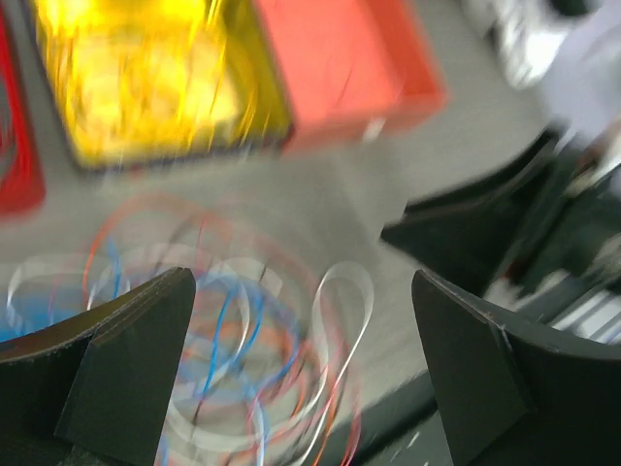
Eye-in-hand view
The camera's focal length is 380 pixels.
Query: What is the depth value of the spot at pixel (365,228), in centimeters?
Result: 40.3
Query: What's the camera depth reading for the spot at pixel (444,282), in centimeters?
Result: 12.4
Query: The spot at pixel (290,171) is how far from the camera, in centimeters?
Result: 38.1
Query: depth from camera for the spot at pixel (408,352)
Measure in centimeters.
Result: 39.2
